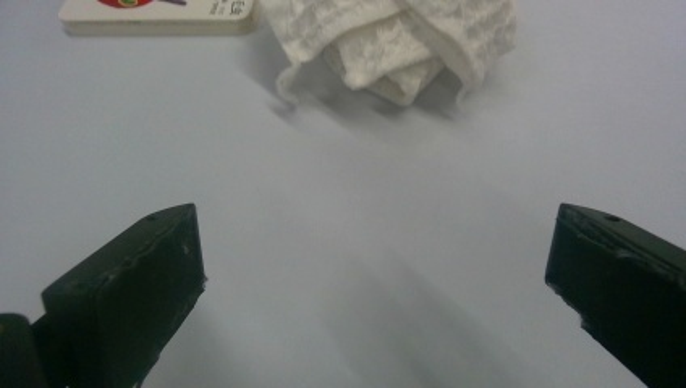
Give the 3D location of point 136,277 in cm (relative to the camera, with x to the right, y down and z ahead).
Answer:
(-3.7, 1.5, 6.4)

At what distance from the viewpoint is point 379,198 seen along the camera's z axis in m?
0.162

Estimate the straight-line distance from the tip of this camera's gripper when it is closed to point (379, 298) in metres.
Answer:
0.044

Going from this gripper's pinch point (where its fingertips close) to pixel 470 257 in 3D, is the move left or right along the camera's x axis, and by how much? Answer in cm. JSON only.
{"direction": "right", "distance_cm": 4.5}

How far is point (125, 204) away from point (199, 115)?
6.0 cm

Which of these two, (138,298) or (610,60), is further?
(610,60)

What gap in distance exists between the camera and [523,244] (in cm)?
15.0

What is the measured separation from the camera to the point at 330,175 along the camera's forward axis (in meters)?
0.169

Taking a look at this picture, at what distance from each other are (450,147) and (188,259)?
0.137m

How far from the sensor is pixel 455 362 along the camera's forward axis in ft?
0.415

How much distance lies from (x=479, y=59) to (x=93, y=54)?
231 mm

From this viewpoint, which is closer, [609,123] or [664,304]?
[664,304]

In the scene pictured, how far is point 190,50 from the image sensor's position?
0.219 metres

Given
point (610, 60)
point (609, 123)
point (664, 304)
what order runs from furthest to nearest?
point (610, 60) > point (609, 123) > point (664, 304)

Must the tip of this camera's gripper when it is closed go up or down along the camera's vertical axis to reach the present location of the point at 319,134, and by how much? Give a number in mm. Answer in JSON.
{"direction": "up", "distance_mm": 37}

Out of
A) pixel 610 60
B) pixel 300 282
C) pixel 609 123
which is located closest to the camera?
pixel 300 282

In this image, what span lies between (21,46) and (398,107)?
0.246 metres

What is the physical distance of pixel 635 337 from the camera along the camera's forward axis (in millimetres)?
66

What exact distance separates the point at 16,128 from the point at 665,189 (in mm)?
329

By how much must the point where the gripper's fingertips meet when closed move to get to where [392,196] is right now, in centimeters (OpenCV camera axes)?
(1.4, -0.5, 5.0)

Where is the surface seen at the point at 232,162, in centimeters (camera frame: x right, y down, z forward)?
(-5.4, -1.5, 17.4)

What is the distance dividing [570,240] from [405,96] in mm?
118

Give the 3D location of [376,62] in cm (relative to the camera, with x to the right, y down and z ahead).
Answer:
(1.6, -6.1, 16.2)

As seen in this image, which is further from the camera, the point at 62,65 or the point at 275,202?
the point at 62,65

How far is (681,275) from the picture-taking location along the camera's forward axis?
0.059m

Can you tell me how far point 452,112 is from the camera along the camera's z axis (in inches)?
7.43

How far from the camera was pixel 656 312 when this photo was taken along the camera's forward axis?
62 millimetres
